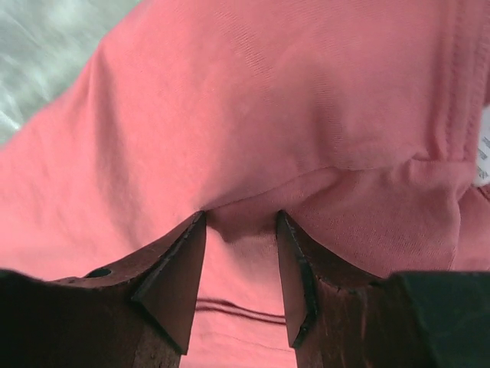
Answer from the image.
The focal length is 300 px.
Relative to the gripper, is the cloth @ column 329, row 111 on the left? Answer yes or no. no
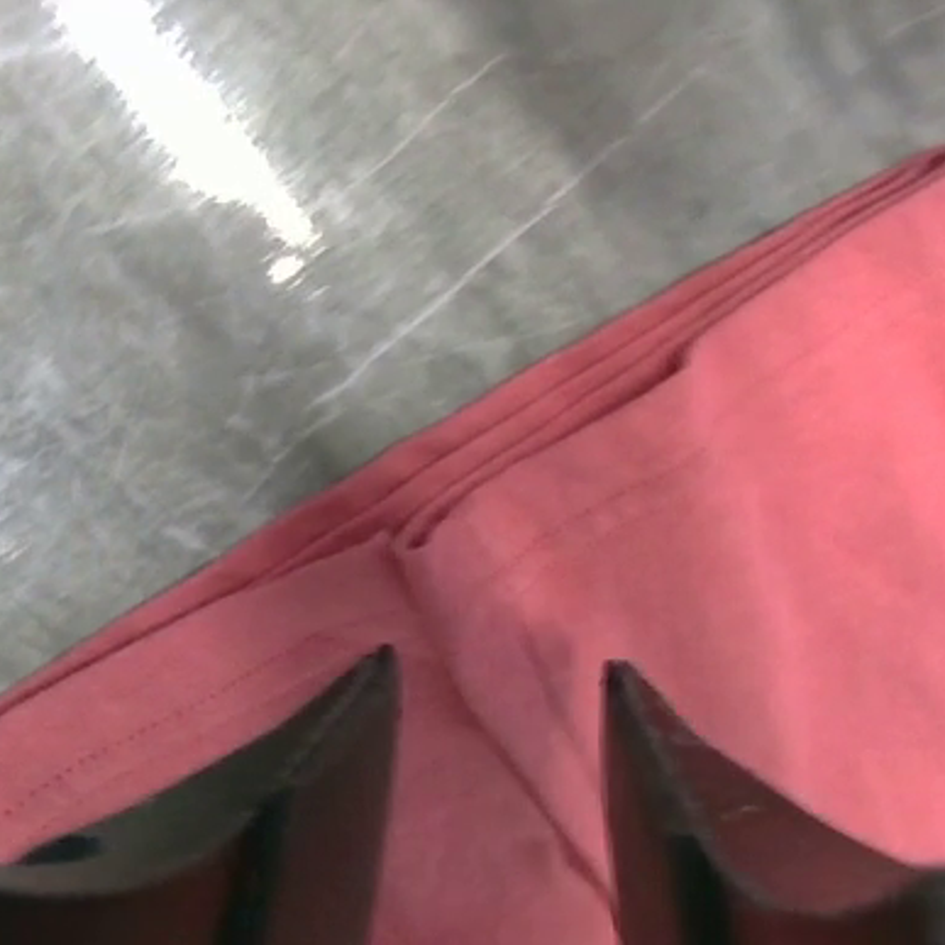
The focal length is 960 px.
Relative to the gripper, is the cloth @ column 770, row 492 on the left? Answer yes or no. no
